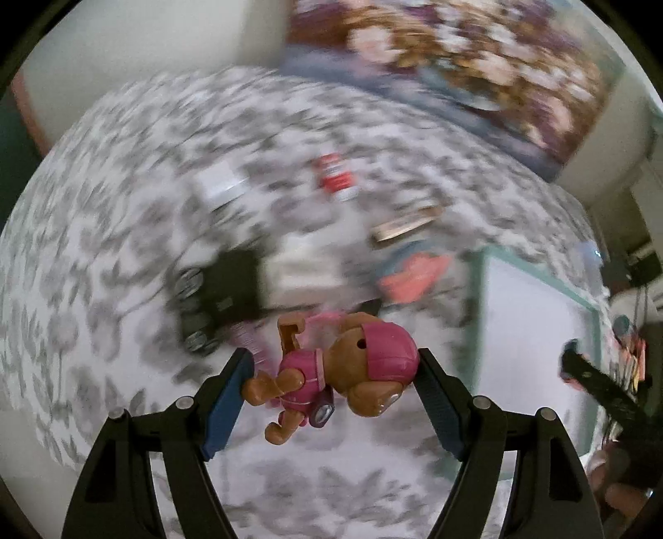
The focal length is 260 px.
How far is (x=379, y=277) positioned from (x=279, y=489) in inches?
7.69

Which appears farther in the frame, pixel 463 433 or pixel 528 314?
pixel 528 314

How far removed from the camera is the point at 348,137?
28.8 centimetres

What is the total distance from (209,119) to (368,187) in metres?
0.250

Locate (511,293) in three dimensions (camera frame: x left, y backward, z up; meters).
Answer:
(-0.210, -0.242, -0.010)

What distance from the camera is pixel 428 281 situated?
0.696ft

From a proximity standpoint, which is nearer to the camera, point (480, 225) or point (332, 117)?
point (480, 225)

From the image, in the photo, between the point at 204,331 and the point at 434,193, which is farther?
the point at 434,193

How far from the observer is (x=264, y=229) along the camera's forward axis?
22.6cm

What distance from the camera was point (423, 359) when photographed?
0.323ft

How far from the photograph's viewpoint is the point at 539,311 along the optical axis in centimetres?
24.3

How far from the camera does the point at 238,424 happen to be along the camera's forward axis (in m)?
0.167

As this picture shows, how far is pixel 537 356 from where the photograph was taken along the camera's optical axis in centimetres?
22.0

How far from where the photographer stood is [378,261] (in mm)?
232

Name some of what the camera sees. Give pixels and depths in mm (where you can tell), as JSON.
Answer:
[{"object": "blurred floral bed", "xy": [103, 269]}, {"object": "pink pup toy", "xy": [340, 372], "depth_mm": 97}]

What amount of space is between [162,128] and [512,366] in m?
0.549

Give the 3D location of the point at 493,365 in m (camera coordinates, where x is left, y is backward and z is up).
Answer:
(-0.165, -0.210, -0.081)

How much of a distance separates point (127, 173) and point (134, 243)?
122mm
